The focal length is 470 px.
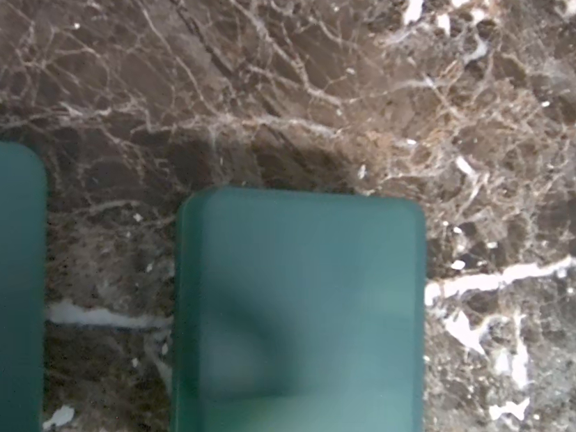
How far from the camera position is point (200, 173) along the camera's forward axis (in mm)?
142

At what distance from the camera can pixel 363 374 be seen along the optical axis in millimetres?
130

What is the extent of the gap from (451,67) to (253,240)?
109 mm

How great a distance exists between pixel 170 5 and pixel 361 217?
8.2 cm

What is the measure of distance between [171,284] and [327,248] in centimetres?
4.6

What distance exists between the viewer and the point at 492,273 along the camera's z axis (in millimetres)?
188

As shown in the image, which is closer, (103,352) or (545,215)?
(103,352)

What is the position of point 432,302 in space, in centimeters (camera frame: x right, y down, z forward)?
(4.8, 2.9, 17.6)

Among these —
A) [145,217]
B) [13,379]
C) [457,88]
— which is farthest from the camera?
[457,88]

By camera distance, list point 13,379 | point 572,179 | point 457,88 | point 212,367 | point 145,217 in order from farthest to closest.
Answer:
point 572,179, point 457,88, point 145,217, point 212,367, point 13,379

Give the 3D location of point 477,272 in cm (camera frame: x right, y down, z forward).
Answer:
(6.6, 2.0, 18.5)

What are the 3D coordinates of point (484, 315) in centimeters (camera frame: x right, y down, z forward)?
(6.9, 3.5, 18.5)

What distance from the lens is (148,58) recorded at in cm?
13.7

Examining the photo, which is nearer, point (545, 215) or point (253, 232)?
point (253, 232)

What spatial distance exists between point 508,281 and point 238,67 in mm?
124

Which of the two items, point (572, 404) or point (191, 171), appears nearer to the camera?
point (191, 171)

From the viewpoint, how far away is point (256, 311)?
119 mm

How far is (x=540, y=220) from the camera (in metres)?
0.200

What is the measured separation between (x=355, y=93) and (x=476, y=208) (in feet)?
0.200

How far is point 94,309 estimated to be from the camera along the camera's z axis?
0.408 ft

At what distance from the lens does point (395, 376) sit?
0.442 feet

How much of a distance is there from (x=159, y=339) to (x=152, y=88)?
7.0 centimetres

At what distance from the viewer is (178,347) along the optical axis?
124mm
